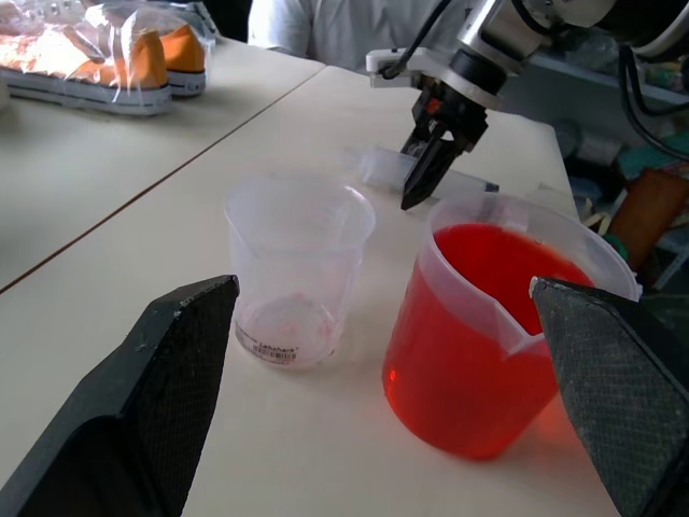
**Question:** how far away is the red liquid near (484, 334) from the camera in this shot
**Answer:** 16.6 cm

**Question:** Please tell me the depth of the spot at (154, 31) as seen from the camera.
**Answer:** 42.8 cm

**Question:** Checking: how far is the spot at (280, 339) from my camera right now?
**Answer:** 22.7 cm

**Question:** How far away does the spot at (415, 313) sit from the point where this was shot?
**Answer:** 19.1 cm

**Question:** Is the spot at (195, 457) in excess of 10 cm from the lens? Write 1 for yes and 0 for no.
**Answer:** 0

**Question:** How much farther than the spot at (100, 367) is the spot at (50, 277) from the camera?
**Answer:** 19.4 cm

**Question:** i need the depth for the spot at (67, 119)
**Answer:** 42.2 cm

